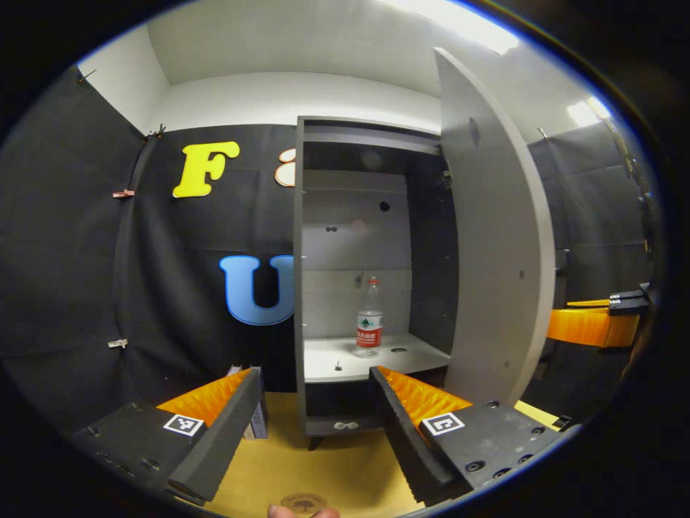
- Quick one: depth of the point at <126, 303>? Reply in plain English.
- In camera coordinates, the point at <126, 303> has a depth of 60 cm.
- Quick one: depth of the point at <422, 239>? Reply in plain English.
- In camera coordinates, the point at <422, 239> has a depth of 67 cm.
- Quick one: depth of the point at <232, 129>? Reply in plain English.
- In camera coordinates, the point at <232, 129> has a depth of 82 cm.
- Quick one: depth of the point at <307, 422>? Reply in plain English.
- In camera coordinates, the point at <307, 422> has a depth of 45 cm.
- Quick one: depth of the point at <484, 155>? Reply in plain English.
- In camera coordinates, the point at <484, 155> has a depth of 35 cm.
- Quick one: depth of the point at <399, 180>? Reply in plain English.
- In camera coordinates, the point at <399, 180> has a depth of 76 cm.
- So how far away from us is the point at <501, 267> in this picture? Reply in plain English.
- The point at <501, 267> is at a depth of 35 cm.
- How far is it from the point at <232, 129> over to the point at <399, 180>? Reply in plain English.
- The 3D distance between the point at <232, 129> and the point at <399, 180> comes to 80 cm.
